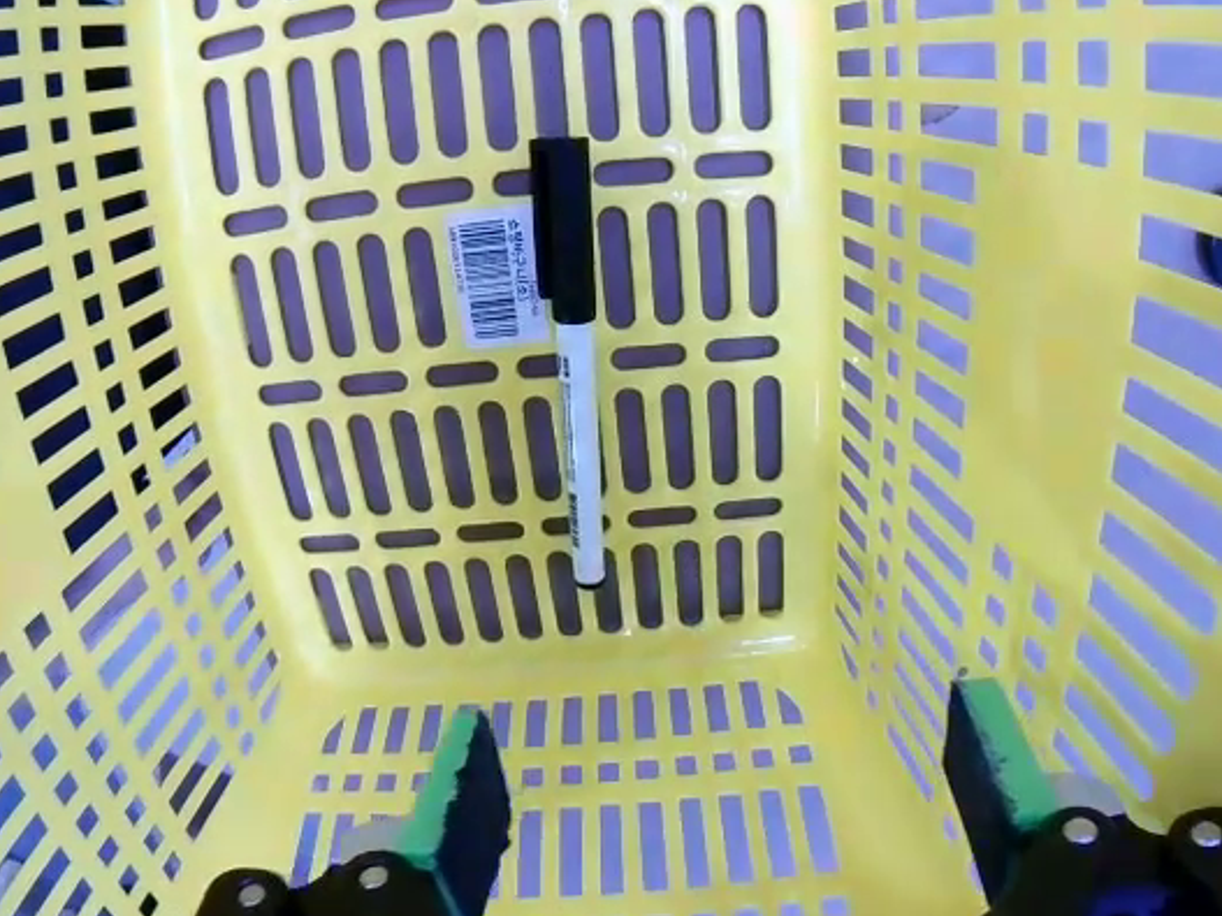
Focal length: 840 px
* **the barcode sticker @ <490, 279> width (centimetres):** 2.3
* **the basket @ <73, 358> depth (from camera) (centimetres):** 16.9
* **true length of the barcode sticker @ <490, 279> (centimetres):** 4.0
